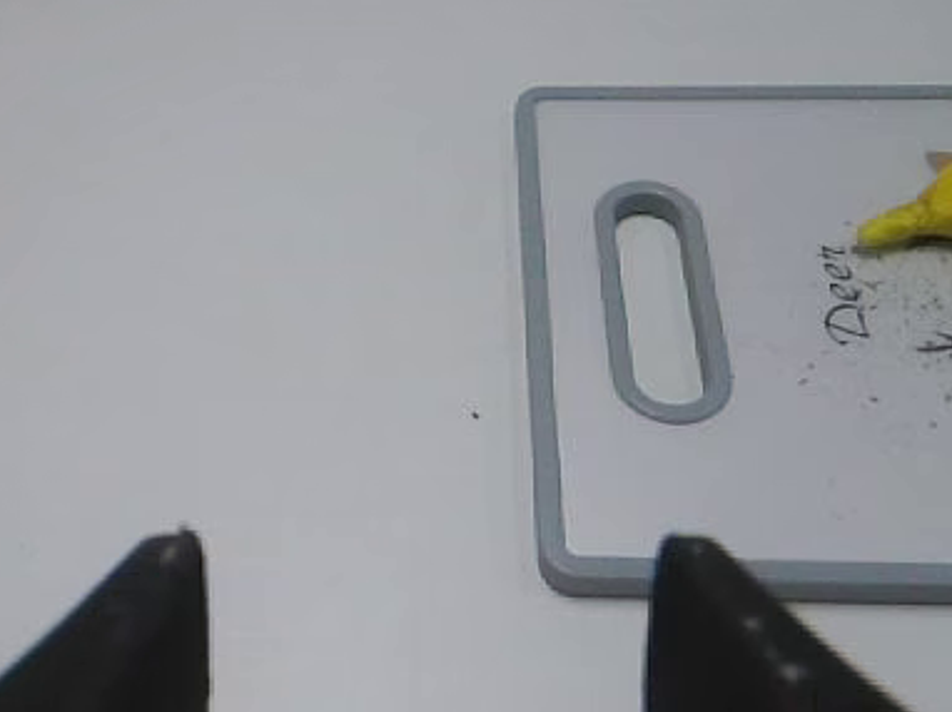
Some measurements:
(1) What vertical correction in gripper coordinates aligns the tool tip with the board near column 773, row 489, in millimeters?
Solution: Go 118mm down.
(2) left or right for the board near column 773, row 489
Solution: Hmm, right.
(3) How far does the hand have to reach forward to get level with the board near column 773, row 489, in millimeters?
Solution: 241mm along the approach axis.
